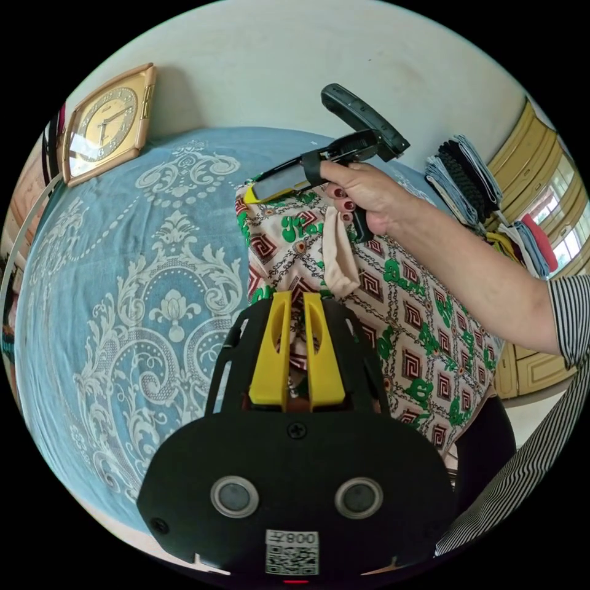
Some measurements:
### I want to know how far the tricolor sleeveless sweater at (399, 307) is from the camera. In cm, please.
Roughly 21.4 cm.

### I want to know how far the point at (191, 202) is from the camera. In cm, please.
Roughly 20.8 cm.

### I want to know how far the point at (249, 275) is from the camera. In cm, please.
Roughly 18.5 cm.

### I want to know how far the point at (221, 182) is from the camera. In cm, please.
Roughly 23.8 cm.

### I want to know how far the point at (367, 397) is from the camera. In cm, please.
Roughly 6.0 cm.

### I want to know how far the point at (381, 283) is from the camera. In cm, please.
Roughly 22.4 cm.

